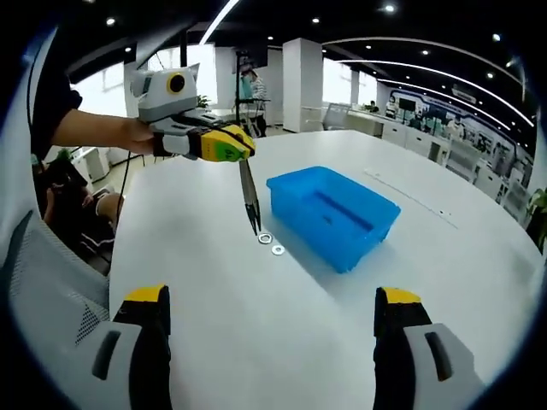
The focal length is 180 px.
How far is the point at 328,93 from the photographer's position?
4.17 metres

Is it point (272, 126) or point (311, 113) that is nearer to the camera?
point (311, 113)

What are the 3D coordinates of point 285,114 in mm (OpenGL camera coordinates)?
(276, 2326, -4012)

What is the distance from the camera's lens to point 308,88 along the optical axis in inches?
135.76

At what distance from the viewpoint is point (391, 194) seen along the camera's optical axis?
336 mm

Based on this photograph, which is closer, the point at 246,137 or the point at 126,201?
the point at 246,137

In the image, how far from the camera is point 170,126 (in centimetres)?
15.7

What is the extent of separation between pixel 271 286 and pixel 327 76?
5.54 m

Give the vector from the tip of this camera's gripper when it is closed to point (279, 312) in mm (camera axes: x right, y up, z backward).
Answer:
(0, -37, -27)

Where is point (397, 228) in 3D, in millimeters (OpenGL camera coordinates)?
(200, -33, -246)

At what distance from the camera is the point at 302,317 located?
147mm

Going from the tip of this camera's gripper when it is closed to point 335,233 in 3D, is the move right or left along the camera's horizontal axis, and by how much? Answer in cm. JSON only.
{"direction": "right", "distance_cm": 5.8}

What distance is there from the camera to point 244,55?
4.384ft

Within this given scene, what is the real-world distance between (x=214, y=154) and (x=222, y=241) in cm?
12.1

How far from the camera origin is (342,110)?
7.379 feet

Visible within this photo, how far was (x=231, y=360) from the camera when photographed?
0.11 metres

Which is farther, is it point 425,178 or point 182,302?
point 425,178

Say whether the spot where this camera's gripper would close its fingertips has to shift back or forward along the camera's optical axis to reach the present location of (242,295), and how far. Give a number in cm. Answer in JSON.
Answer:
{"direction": "forward", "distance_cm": 4.2}

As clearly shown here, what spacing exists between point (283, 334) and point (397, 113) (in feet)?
18.33

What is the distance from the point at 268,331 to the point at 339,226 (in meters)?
0.18

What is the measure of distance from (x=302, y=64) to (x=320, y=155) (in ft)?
13.07

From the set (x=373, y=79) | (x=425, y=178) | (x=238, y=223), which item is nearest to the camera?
(x=238, y=223)

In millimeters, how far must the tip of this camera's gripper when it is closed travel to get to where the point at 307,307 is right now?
54

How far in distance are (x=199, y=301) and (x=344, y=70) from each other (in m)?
6.29

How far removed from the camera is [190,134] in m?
0.15

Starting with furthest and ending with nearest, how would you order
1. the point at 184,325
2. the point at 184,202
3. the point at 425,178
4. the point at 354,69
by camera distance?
the point at 354,69 → the point at 425,178 → the point at 184,202 → the point at 184,325

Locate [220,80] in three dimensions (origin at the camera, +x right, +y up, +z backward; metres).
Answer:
(-1.282, 3.007, -3.329)
